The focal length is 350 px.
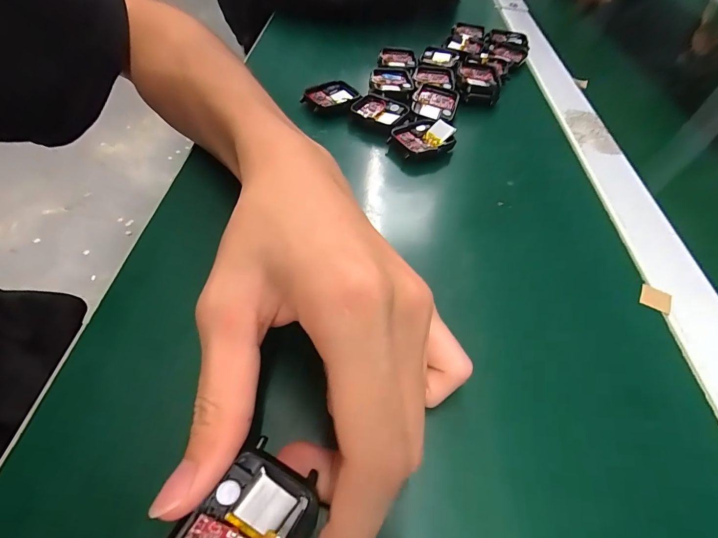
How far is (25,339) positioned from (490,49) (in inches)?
20.63

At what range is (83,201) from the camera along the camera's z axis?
3.986ft

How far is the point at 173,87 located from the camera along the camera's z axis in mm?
227

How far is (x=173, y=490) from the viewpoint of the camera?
103 millimetres

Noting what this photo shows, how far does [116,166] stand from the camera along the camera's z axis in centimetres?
135.1

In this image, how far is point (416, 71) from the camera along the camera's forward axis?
326 millimetres

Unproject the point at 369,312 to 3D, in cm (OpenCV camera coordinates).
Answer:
(0.3, 1.3, 10.0)

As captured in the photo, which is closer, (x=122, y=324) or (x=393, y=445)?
(x=393, y=445)

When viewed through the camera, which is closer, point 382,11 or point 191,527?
point 191,527

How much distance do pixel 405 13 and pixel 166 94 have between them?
336mm

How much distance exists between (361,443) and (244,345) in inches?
2.10

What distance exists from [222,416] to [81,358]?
0.322 feet

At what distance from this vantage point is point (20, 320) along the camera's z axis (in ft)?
1.055

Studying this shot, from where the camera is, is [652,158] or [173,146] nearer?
[652,158]

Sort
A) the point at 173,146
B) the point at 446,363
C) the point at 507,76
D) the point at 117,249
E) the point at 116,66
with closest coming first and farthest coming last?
1. the point at 446,363
2. the point at 116,66
3. the point at 507,76
4. the point at 117,249
5. the point at 173,146

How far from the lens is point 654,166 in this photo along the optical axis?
0.721 meters

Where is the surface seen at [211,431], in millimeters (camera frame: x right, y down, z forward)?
(-46, 51, 110)

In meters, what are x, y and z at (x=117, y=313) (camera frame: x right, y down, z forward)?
(-0.119, 0.022, 0.173)

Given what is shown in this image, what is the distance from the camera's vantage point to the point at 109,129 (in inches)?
54.88

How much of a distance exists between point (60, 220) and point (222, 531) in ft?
4.719

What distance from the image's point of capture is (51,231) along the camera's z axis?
1.149 metres

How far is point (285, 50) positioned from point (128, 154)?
3.958 ft

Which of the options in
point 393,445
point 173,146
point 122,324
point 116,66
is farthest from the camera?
point 173,146
